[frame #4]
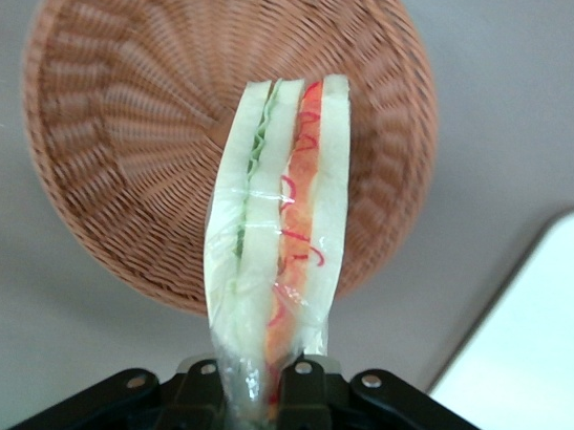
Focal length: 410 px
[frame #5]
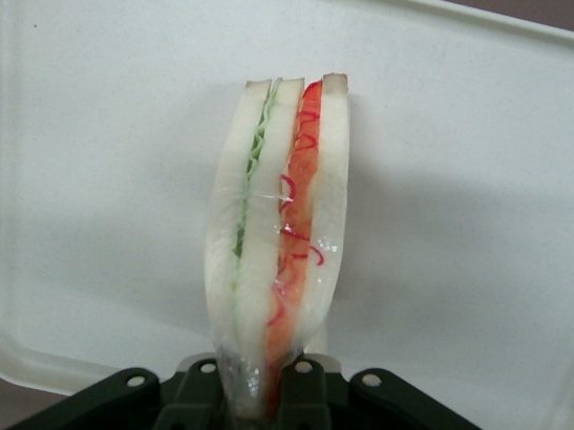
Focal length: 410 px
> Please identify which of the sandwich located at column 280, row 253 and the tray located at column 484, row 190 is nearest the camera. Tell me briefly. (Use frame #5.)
Should be the sandwich.
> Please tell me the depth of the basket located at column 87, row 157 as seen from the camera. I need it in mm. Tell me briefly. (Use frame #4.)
About 330 mm.
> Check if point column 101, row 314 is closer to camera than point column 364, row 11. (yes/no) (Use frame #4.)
No.
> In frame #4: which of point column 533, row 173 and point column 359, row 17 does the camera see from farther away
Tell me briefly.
Point column 533, row 173 is more distant.
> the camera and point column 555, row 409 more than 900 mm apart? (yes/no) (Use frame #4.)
No.
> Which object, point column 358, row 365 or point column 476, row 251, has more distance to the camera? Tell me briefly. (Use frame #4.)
It's point column 358, row 365.
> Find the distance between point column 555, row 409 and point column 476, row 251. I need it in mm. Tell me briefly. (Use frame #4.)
That's roughly 200 mm.
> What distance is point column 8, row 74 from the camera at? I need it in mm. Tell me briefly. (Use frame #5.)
Roughly 218 mm from the viewpoint.
